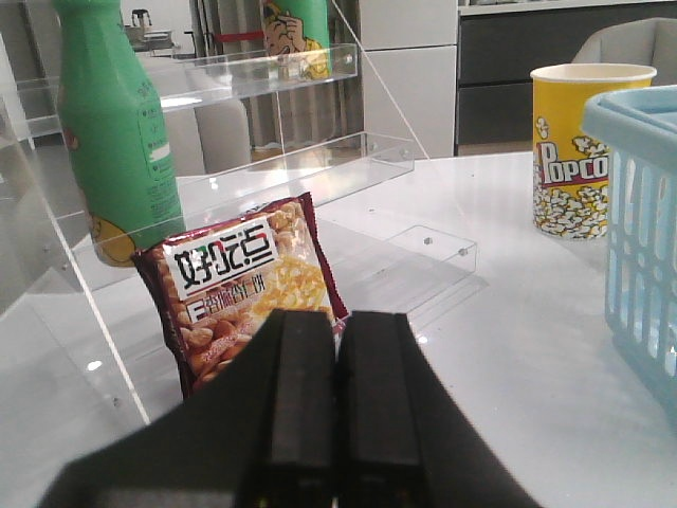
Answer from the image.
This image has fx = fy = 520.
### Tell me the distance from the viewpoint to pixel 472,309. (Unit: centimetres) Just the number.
47.5

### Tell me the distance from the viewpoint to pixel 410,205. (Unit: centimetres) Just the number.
72.4

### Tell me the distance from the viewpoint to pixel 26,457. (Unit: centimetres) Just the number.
34.7

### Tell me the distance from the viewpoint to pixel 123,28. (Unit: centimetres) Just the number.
33.8

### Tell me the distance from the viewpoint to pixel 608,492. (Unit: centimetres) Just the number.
29.4

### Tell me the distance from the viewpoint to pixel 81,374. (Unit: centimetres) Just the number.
42.8

